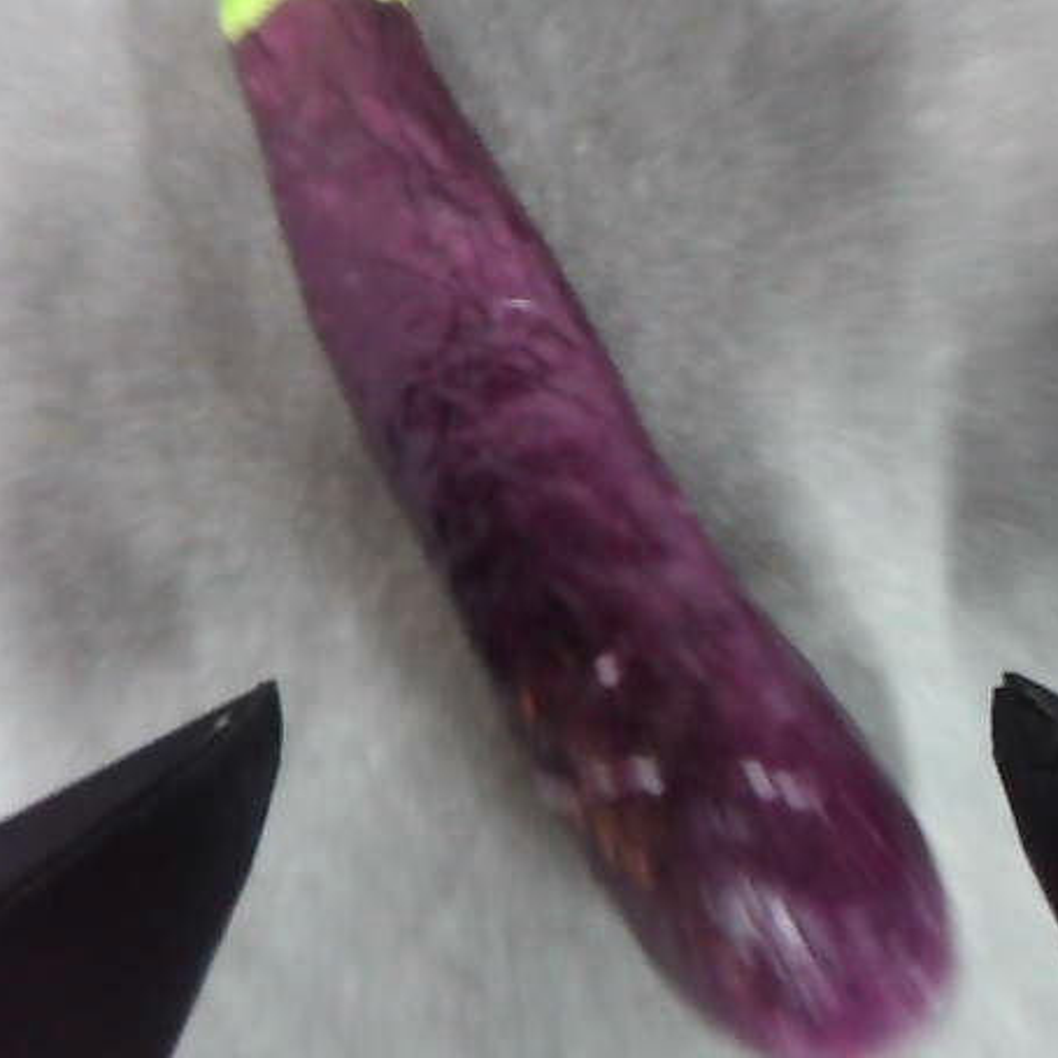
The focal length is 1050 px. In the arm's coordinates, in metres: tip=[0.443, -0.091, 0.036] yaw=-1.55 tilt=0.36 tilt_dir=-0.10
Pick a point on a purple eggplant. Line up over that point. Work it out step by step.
Purple eggplant: at (575, 522)
Going straight down, the gripper lands at: (640, 714)
Gap right in the picture ≈ -0.007 m
Gap up in the picture ≈ 0.024 m
Picture right, in the arm's axes = (cos(yaw), sin(yaw)) = (cos(-1.55), sin(-1.55)) = (0.021, -1.000)
Picture up, in the arm's axes = (-sin(yaw), cos(yaw)) = (1.000, 0.021)
Move = gap right × picture right + gap up × picture up = -0.007 × (0.021, -1.000) + 0.024 × (1.000, 0.021) = (0.024, 0.008) m
New position = tip + move = (0.443, -0.091) + (0.024, 0.008) = (0.467, -0.083) m
Length of the move = √(0.024² + 0.008²) = 0.025 m
Lined up to begin with (within 0.02 m)? 0.025 ≥ 0.02, so no
